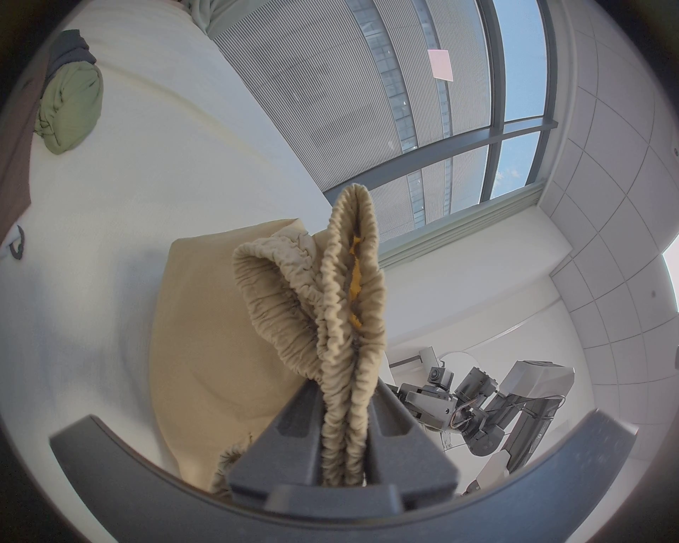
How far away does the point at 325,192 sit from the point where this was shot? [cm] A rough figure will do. 141
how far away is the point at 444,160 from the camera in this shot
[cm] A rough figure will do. 122
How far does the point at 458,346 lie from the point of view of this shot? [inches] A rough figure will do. 82
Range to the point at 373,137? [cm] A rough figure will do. 109
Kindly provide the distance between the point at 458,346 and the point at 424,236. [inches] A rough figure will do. 62
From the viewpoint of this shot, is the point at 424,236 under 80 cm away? No
